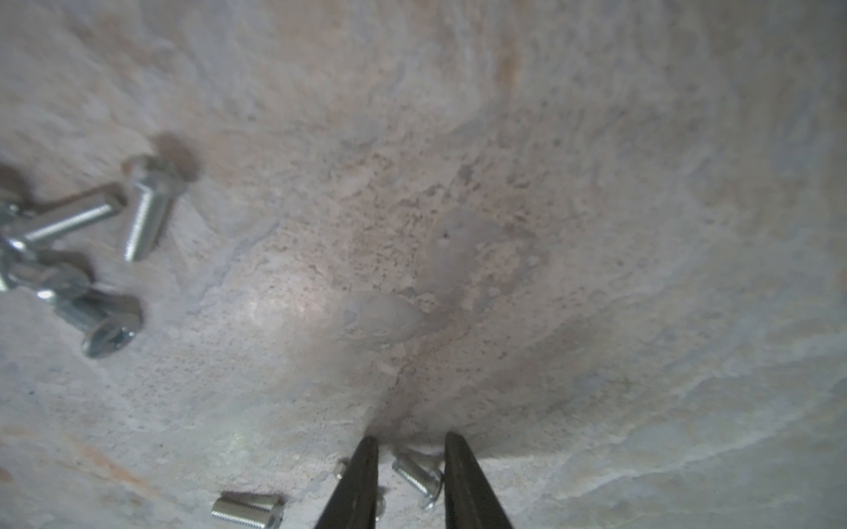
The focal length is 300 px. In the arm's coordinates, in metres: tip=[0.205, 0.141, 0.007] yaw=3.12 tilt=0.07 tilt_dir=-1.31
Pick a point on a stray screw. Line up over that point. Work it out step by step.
Stray screw: pixel (421, 478)
Where the gripper would land: (412, 447)
Gap right in the image ≈ 0.003 m
Gap up in the image ≈ -0.011 m
Image right, in the arm's axes = (cos(yaw), sin(yaw)) = (cos(3.12), sin(3.12)) = (-1.000, 0.022)
Image up, in the arm's axes = (-sin(yaw), cos(yaw)) = (-0.022, -1.000)
Move = gap right × image right + gap up × image up = 0.003 × (-1.000, 0.022) + (-0.011) × (-0.022, -1.000) = (-0.003, 0.011) m
Target = tip + move = (0.205, 0.141) + (-0.003, 0.011) = (0.202, 0.152) m
Distance to move = √((-0.003)² + 0.011²) = 0.011 m
Lined up before moving (within 0.02 m)? 0.011 < 0.02, so yes
